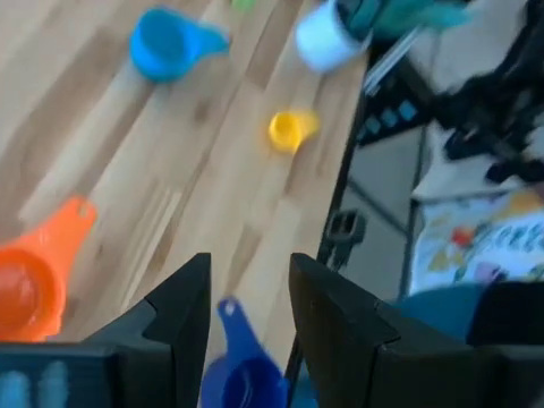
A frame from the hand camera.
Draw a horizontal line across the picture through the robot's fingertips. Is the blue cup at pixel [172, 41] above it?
Yes.
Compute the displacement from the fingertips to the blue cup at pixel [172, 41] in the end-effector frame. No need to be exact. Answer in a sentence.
Measured from the fingertips in the gripper frame, the blue cup at pixel [172, 41] lies 70 millimetres to the left, 92 millimetres up and 374 millimetres forward.
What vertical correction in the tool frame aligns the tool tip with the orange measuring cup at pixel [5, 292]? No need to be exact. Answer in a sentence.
Seen from the wrist camera, the orange measuring cup at pixel [5, 292] sits off the gripper axis vertically, at 118 millimetres down.
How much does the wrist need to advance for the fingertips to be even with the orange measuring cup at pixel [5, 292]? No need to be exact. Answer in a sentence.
The remaining forward travel before the fingers are even with the orange measuring cup at pixel [5, 292] is 168 millimetres.
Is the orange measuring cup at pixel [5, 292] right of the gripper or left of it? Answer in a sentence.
To bring the tool in line with the orange measuring cup at pixel [5, 292], nudge it left.
